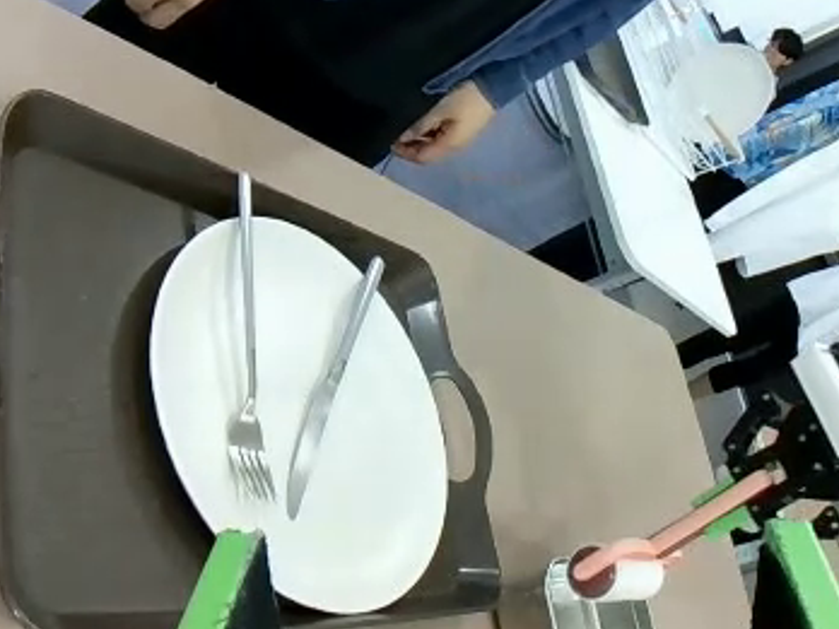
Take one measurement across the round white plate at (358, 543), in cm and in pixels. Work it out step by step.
Physical size ≈ 25.0 cm
Edges: (206, 232), (391, 601)
Size in the image = sqrt((391 - 206)^2 + (601 - 232)^2) = 413 px
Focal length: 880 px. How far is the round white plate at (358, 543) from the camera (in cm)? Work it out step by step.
Depth = focal length * physical size / size in the image = 880 * 25.0 / 413 = 53.3 cm
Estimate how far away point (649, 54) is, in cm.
197.4
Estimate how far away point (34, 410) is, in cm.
37.7
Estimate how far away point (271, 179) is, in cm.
61.2
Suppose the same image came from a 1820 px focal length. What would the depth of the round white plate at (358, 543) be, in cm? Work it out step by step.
Depth = focal length * physical size / size in the image = 1820 * 25.0 / 413 = 110.2 cm
